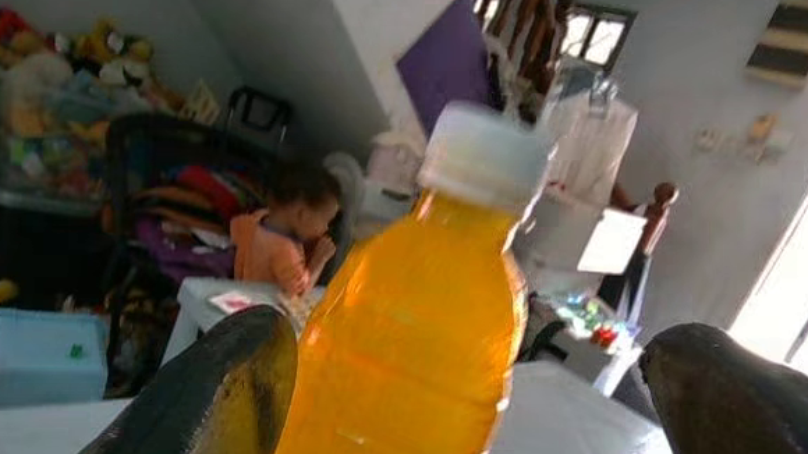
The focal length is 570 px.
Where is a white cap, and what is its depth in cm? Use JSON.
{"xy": [485, 159], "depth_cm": 11.0}
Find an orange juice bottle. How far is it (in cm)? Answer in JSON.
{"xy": [411, 340], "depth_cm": 11.4}
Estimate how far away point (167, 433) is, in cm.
6.3
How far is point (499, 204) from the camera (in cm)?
11.3
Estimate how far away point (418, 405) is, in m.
0.117
